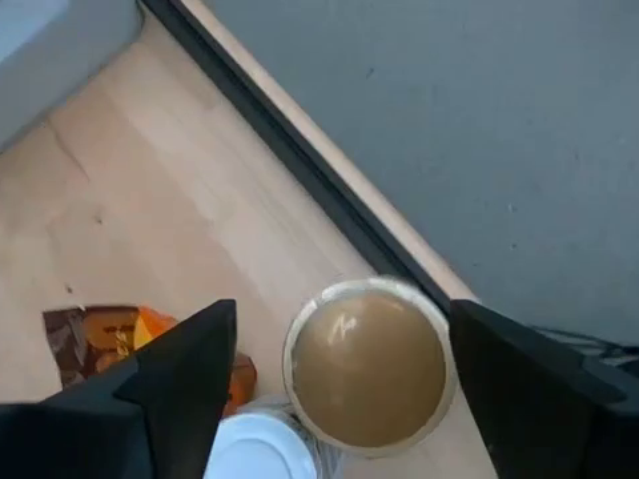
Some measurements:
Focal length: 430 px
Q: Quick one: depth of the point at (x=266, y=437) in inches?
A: The depth is 5.7 inches.
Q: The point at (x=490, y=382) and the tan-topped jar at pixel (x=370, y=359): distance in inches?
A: About 2.3 inches apart.
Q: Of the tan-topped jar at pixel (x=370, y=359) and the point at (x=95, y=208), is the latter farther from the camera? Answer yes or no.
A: Yes
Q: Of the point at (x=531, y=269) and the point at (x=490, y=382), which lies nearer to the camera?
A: That would be the point at (x=490, y=382).
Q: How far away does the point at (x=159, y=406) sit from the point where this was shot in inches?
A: Around 2.4 inches.
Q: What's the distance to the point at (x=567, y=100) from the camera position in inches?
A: Estimated at 10.5 inches.
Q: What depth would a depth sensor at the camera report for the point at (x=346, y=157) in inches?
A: Estimated at 10.4 inches.
